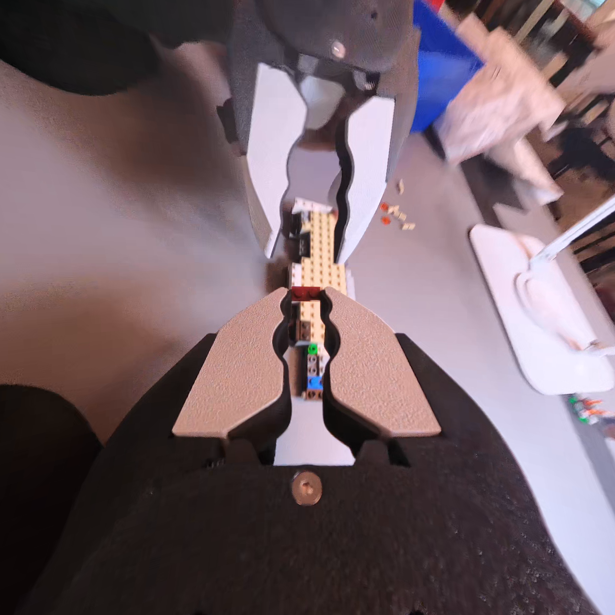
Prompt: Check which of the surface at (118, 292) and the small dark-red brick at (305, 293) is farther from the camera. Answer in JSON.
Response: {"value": "surface at (118, 292)"}

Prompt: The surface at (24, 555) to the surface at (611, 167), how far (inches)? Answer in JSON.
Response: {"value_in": 117.0}

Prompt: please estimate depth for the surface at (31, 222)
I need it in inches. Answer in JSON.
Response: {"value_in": 6.9}

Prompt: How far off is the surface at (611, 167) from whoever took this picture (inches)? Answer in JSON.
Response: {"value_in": 70.0}

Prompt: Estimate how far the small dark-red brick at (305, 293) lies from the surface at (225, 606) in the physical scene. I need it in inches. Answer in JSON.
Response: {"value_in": 4.6}

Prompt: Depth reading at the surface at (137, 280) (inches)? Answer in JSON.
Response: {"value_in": 7.2}

